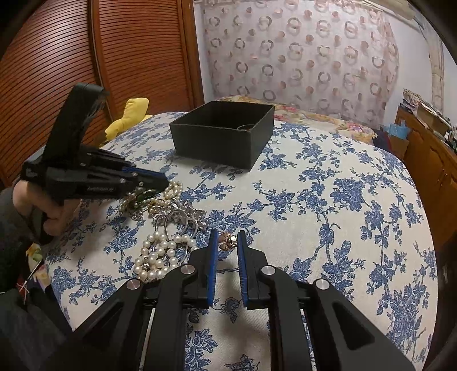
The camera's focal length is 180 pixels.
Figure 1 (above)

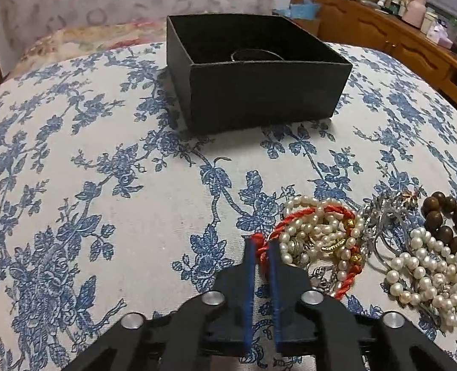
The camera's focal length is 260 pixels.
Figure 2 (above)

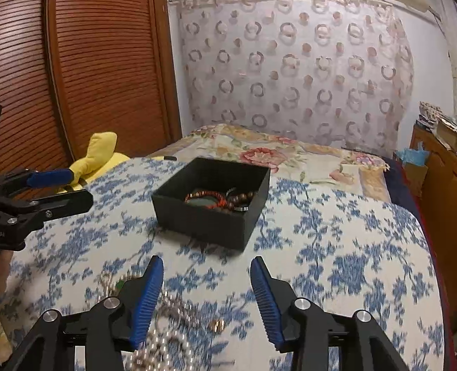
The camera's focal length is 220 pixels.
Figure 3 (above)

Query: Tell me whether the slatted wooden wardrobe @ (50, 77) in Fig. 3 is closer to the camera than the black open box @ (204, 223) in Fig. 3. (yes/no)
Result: no
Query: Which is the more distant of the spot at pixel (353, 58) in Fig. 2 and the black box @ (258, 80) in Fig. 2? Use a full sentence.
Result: Depth comparison of the spot at pixel (353, 58) in Fig. 2 and the black box @ (258, 80) in Fig. 2: the farther is the spot at pixel (353, 58) in Fig. 2.
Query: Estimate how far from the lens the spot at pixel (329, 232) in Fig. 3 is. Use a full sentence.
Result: The camera's distance to the spot at pixel (329, 232) in Fig. 3 comes out to 27.8 cm.
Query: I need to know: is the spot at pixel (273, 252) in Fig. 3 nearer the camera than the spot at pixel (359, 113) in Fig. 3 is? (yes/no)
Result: yes
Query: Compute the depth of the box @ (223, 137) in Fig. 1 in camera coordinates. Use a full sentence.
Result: The camera is separated from the box @ (223, 137) in Fig. 1 by 21.3 cm.
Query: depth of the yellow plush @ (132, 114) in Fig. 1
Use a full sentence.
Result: By my estimate, the yellow plush @ (132, 114) in Fig. 1 is 59.0 cm from the camera.
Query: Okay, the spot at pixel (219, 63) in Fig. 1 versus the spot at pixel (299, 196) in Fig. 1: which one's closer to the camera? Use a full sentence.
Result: Looking at the spot at pixel (219, 63) in Fig. 1 and the spot at pixel (299, 196) in Fig. 1, what sits nearer the lens is the spot at pixel (299, 196) in Fig. 1.
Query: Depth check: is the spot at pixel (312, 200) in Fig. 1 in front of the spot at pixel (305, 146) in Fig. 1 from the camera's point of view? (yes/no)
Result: yes
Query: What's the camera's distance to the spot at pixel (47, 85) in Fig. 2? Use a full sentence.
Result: By my estimate, the spot at pixel (47, 85) in Fig. 2 is 22.9 cm from the camera.
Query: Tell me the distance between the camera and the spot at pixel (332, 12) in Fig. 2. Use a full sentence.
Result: The spot at pixel (332, 12) in Fig. 2 is at a depth of 144.6 cm.
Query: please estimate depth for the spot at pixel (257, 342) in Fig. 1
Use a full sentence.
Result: The camera depth at the spot at pixel (257, 342) in Fig. 1 is 9.1 cm.
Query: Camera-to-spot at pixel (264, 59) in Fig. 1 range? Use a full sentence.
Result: The spot at pixel (264, 59) in Fig. 1 lies at roughly 154.6 cm from the camera.
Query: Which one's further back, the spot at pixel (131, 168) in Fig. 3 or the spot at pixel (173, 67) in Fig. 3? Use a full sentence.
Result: Between the spot at pixel (131, 168) in Fig. 3 and the spot at pixel (173, 67) in Fig. 3, the object deeper in the scene is the spot at pixel (173, 67) in Fig. 3.
